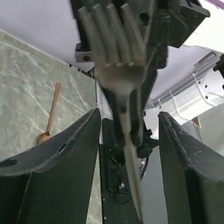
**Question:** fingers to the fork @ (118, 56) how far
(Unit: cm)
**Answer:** About 3.7 centimeters.

